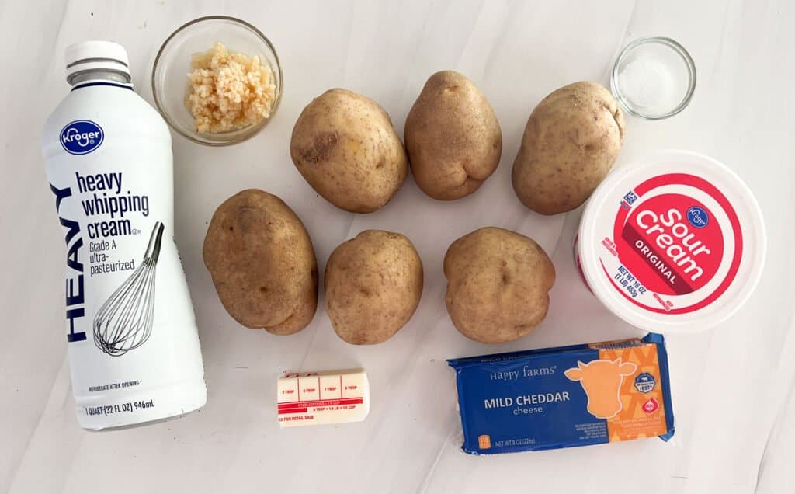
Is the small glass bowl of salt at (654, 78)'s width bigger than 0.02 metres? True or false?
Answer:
true
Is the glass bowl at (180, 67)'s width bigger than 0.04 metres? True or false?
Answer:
true
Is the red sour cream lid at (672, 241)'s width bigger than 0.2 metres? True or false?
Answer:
false
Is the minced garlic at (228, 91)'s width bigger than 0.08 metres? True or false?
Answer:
false
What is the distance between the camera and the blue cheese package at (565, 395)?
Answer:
0.449 metres
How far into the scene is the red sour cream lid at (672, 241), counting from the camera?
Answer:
0.418 metres
